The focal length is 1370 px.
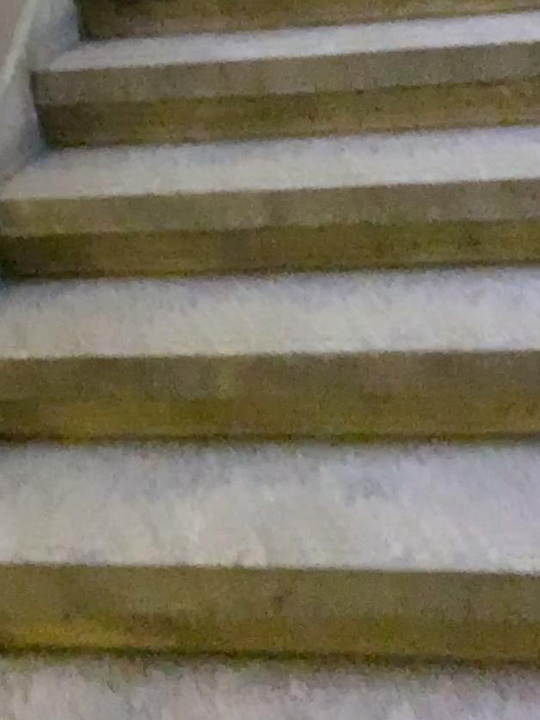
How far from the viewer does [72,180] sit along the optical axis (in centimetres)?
223

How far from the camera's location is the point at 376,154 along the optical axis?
7.12ft

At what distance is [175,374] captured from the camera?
1.95 meters

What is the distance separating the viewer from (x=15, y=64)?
96.9 inches

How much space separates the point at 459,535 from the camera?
1.68 meters

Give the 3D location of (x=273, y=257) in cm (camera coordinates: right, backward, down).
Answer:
(0, -219, -16)

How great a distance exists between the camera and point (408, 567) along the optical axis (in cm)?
167

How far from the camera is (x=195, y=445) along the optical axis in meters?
1.95

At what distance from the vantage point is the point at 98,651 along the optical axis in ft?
5.81

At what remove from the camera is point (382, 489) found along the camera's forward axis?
5.85 ft
